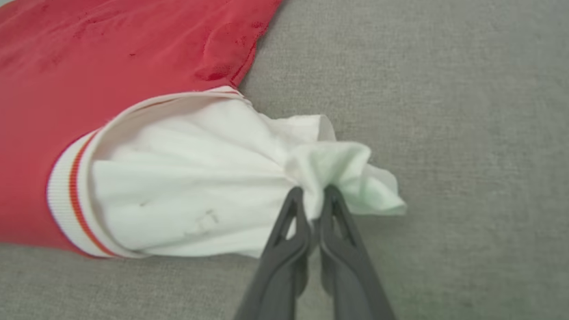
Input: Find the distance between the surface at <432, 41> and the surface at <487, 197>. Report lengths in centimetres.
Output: Around 11.4 centimetres.
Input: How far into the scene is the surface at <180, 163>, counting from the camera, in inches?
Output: Around 5.3 inches.
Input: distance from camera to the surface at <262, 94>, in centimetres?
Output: Around 20.7 centimetres.
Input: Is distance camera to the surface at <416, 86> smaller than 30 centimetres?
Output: Yes.
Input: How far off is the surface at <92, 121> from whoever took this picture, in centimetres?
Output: Around 20.6 centimetres.
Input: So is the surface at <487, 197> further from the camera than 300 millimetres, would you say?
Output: No.
